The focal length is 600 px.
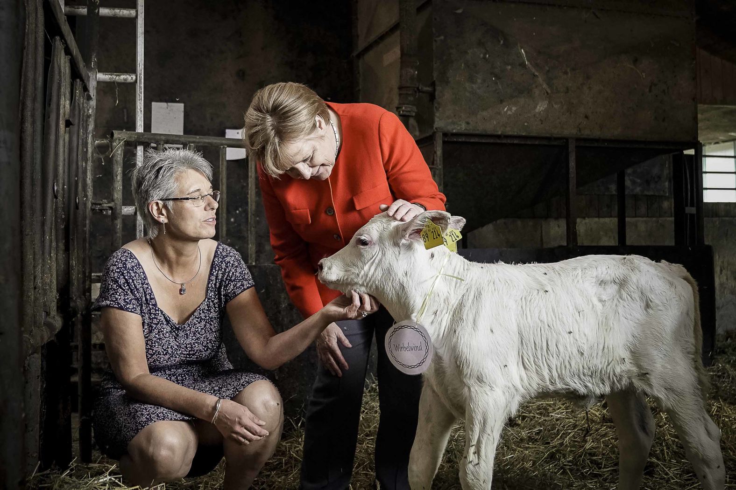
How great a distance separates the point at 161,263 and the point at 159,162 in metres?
0.44

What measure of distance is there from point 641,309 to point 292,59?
21.0 feet

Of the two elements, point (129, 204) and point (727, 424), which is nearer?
point (727, 424)

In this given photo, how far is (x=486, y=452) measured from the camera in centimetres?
208

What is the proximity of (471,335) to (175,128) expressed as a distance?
241 inches

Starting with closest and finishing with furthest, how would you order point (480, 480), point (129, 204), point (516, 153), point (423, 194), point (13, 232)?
point (13, 232), point (480, 480), point (423, 194), point (516, 153), point (129, 204)

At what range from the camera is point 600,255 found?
8.13 ft

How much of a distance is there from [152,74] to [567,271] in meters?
6.40

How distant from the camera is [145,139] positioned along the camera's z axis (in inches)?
159

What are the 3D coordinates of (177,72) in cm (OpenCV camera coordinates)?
(-236, -213, 746)

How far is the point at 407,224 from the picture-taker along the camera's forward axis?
214cm

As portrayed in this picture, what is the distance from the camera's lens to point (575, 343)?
89.4 inches

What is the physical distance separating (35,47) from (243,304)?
50.8 inches

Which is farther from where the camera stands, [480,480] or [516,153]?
[516,153]

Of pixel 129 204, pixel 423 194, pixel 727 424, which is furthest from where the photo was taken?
pixel 129 204

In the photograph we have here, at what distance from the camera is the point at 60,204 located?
2.56m

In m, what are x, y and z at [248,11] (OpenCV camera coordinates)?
(-1.53, -2.99, 7.70)

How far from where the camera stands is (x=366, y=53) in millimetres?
6715

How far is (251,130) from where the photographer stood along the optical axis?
2.28 m

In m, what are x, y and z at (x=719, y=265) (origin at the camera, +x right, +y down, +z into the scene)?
(4.56, 0.27, 7.84)

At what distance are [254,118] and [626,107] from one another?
4188mm

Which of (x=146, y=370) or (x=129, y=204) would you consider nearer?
(x=146, y=370)

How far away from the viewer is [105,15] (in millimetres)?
4332
